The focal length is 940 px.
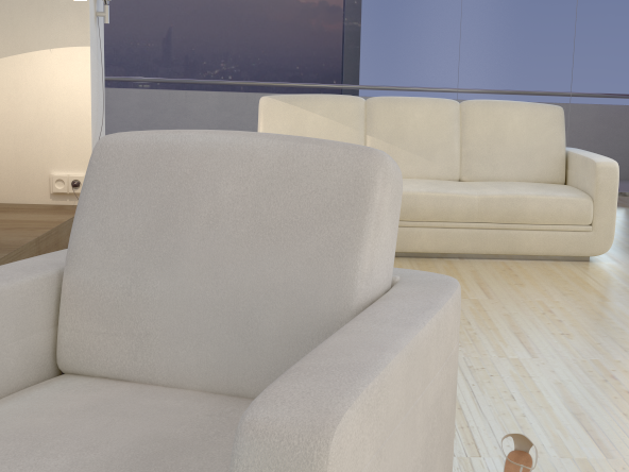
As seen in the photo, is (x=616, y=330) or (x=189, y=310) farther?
(x=616, y=330)

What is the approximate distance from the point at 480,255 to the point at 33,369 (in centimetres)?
361

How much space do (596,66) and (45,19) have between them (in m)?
4.75

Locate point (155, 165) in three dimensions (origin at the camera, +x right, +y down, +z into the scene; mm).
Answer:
(-310, -139, 1870)

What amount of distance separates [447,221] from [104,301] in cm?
346

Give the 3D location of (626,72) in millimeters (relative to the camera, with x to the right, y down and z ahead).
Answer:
(2720, -1424, 8069)

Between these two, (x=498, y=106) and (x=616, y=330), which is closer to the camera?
(x=616, y=330)

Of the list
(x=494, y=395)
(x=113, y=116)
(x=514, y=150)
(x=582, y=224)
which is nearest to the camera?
(x=494, y=395)

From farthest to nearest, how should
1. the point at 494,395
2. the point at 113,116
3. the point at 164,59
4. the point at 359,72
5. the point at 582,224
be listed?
the point at 164,59 → the point at 113,116 → the point at 359,72 → the point at 582,224 → the point at 494,395

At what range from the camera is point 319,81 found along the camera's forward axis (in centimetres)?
1481

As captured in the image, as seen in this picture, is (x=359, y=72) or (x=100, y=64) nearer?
(x=100, y=64)

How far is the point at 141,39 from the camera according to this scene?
1277cm

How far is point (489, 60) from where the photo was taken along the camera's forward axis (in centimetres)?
806

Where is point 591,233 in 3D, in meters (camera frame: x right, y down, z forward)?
(1.52, -0.01, 5.11)

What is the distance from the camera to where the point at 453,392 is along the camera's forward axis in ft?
6.00

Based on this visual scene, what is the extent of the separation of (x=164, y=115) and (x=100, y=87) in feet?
11.4

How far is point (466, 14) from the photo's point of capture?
800 cm

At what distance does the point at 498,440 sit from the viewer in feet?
8.42

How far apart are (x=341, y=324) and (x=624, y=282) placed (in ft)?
10.9

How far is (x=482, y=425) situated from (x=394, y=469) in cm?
134

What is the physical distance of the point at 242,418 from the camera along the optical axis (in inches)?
46.2

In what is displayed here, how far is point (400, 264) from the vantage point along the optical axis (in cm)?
497

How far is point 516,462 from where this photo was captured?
86.8 inches
